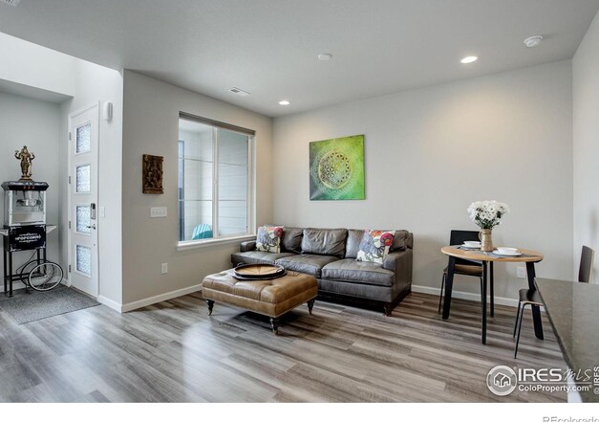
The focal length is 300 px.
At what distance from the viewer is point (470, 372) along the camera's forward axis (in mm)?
2140

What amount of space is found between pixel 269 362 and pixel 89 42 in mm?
3232

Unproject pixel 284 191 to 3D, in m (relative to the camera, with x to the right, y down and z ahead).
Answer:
(-0.26, -0.33, 5.24)

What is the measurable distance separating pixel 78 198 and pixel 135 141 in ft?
4.62

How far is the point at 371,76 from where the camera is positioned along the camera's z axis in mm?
3582

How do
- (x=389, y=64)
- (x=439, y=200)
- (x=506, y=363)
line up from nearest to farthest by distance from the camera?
1. (x=506, y=363)
2. (x=389, y=64)
3. (x=439, y=200)

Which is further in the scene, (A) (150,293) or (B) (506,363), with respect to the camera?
(A) (150,293)

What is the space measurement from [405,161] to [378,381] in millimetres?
2897

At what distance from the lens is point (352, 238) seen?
4.16 metres

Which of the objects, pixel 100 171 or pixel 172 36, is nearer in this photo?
pixel 172 36

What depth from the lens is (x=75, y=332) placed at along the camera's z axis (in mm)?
2810

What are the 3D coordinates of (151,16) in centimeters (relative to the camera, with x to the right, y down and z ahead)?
(-119, -156, 244)

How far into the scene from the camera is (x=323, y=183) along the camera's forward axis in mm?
4765

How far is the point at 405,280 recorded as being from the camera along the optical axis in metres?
3.71

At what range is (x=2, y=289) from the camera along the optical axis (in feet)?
13.2

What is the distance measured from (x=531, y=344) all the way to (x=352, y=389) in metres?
1.71

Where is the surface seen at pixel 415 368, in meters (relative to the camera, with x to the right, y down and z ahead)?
(0.83, 1.14, 2.20)

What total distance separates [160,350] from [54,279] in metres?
3.00

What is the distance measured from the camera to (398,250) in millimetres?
3768

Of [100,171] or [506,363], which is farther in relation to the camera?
[100,171]

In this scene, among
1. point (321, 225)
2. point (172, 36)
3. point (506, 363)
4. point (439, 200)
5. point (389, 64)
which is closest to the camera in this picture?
point (506, 363)

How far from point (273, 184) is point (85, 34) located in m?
3.25

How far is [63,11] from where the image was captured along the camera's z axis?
7.65ft
